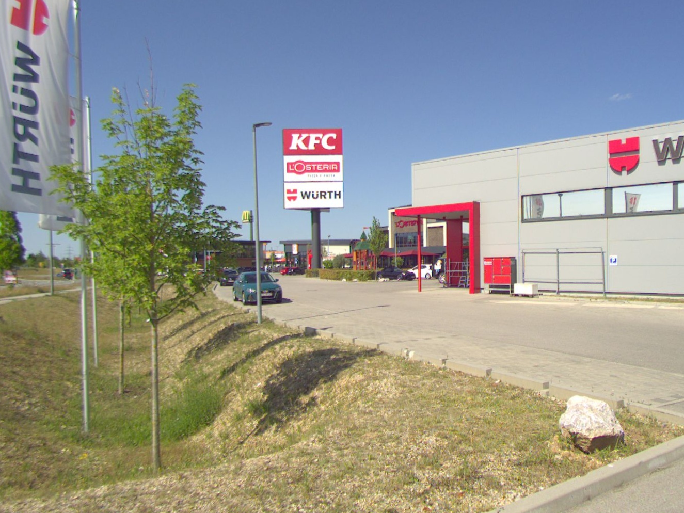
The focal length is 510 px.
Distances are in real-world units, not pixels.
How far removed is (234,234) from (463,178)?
18618 mm

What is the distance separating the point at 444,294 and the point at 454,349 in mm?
14003

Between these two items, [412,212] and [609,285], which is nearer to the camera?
[609,285]

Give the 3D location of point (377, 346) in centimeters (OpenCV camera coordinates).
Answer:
(74, 178, 1046)

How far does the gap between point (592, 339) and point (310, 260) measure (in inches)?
2697

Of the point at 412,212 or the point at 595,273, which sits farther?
the point at 412,212

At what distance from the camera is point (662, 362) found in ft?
26.4

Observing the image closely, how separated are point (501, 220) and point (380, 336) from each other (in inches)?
547

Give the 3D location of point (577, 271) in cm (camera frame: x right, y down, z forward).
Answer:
(1021, 61, 2125)

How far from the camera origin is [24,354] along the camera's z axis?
534 inches

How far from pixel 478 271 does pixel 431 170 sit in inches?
230

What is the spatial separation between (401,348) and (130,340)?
1738cm

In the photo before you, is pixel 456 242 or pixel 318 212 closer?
pixel 456 242

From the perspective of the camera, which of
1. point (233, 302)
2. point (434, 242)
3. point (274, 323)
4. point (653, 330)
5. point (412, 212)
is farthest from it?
point (434, 242)

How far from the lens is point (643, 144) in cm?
1937

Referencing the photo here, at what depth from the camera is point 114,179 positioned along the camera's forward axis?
711cm

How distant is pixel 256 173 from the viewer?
16150mm

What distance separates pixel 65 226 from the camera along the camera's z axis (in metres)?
7.02

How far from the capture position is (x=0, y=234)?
37669 mm

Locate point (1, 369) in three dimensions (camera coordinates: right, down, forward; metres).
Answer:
(-7.17, 2.32, 11.62)

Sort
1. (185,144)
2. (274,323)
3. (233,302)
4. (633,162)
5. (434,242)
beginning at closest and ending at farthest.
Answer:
(185,144)
(274,323)
(633,162)
(233,302)
(434,242)

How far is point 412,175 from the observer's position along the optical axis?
90.2 feet

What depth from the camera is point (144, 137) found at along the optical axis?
6.79 meters
